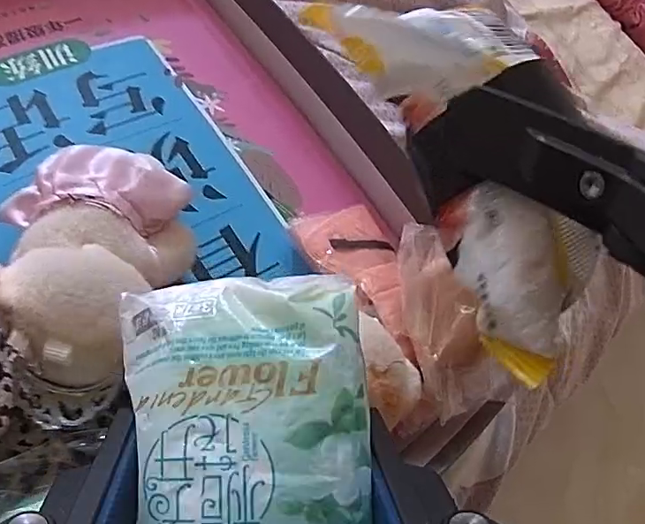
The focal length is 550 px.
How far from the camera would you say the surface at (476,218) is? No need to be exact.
12 centimetres.

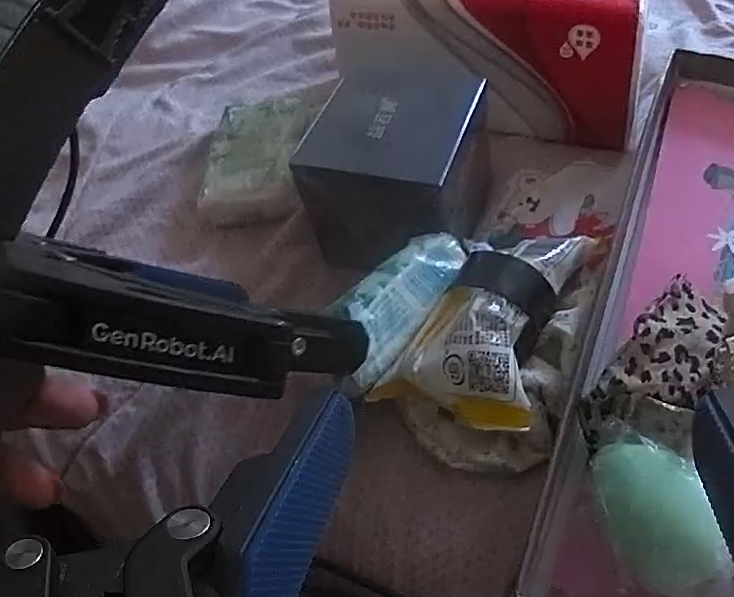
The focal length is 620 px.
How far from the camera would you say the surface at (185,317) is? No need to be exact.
14 centimetres.

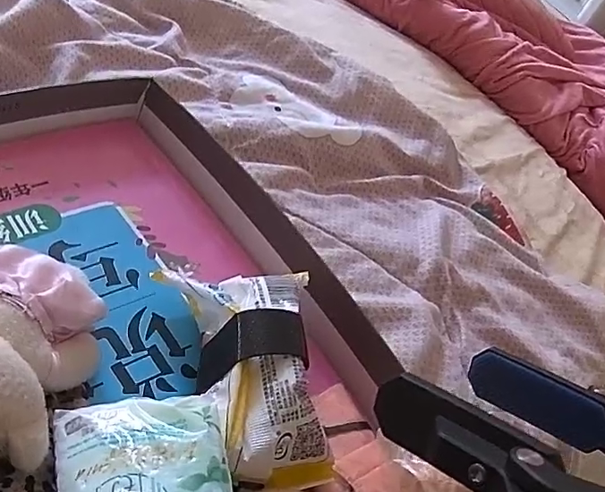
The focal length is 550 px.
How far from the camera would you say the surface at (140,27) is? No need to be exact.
42 centimetres.

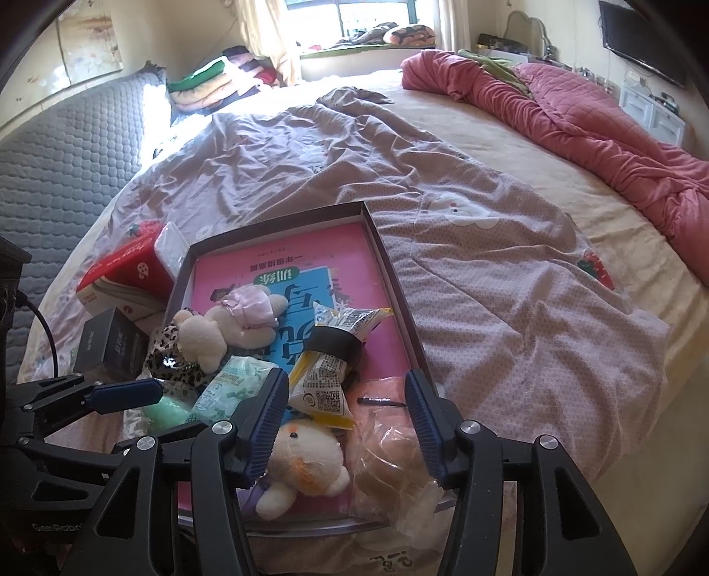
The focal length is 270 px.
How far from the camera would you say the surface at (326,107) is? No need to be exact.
61 centimetres.

